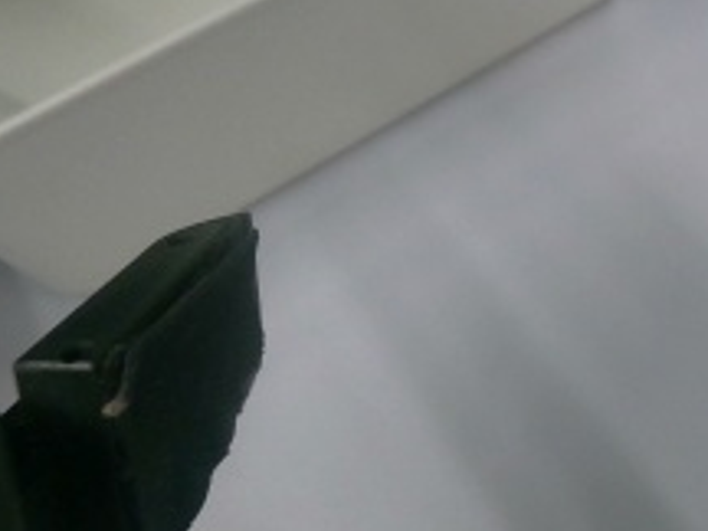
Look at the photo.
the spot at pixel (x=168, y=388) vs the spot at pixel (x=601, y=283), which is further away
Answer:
the spot at pixel (x=601, y=283)
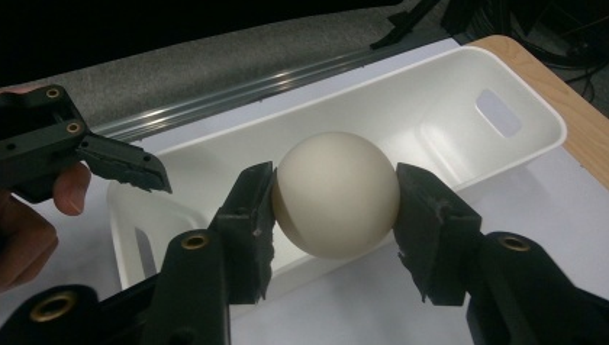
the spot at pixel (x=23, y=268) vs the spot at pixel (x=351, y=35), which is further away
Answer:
the spot at pixel (x=351, y=35)
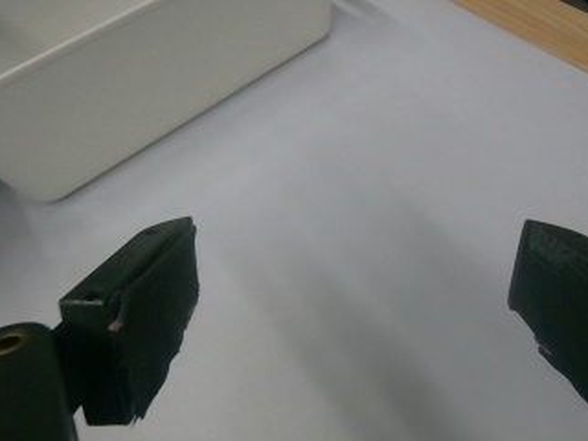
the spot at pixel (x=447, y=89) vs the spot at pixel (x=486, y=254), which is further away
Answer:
the spot at pixel (x=447, y=89)
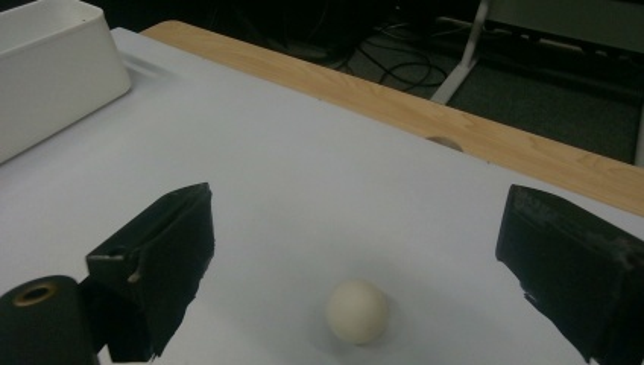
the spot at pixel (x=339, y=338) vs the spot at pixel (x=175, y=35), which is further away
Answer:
the spot at pixel (x=175, y=35)
